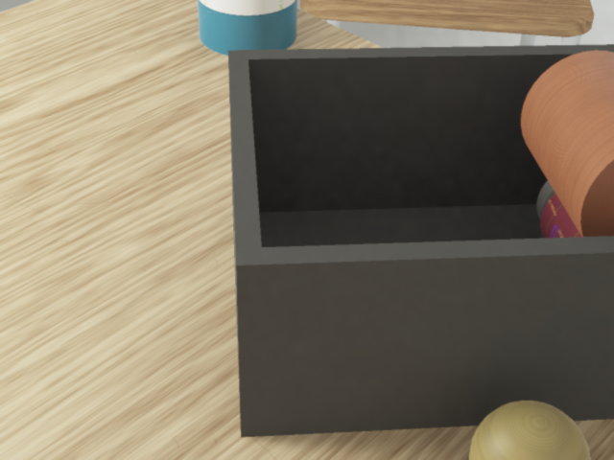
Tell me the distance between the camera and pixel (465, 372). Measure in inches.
18.7 inches.
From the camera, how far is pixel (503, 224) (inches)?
25.0 inches.
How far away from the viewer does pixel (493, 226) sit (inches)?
24.9 inches.
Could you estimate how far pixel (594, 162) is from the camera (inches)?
18.0 inches.
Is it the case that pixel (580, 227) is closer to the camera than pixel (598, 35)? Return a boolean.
True
